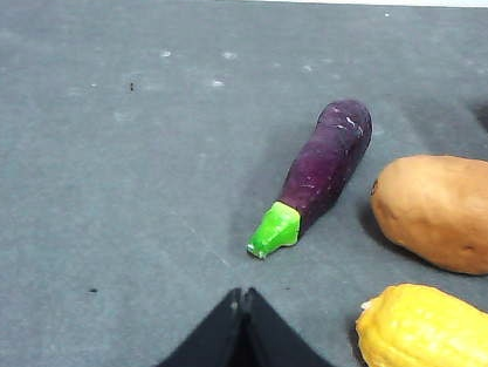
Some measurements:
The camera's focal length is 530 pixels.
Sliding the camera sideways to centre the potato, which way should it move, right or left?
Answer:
right
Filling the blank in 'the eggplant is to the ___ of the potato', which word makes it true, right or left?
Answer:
left
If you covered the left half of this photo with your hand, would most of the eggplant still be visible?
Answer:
yes
